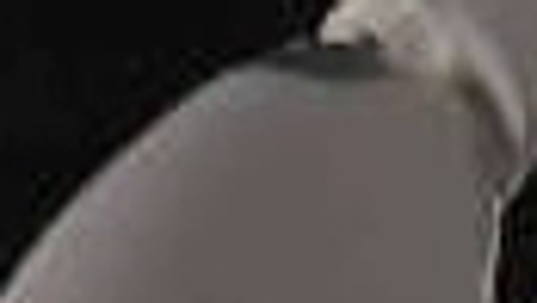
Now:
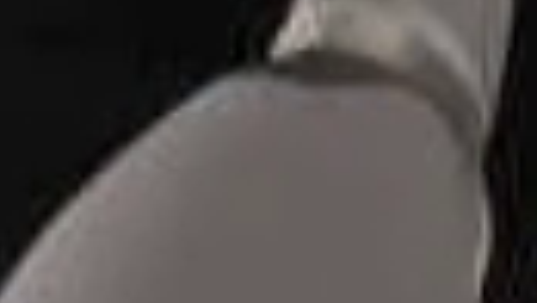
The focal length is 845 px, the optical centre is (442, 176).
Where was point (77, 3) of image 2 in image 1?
out of view
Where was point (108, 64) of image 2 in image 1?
[44, 60]
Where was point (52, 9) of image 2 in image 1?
out of view
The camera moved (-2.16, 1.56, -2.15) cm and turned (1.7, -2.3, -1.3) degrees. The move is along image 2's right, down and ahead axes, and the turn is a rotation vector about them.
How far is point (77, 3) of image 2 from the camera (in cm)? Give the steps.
Match in image 1: out of view, so can't triangulate
Depth by eye ≈ 90.5 cm
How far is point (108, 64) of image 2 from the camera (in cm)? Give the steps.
Match in image 1: (44, 60)
Lens distortion: too large to triangulate
Depth by eye ≈ 86.1 cm
